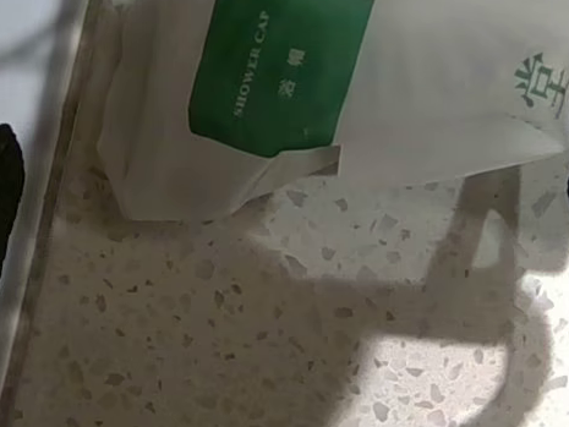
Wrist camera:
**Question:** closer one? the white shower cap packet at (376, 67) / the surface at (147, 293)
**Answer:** the white shower cap packet at (376, 67)

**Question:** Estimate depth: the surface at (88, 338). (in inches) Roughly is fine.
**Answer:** 7 in

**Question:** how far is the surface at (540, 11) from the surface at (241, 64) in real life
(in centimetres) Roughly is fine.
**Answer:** 5 cm

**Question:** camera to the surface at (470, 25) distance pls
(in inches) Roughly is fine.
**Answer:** 5 in

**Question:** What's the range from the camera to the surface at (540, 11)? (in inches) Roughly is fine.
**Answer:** 5 in

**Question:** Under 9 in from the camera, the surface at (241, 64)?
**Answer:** yes

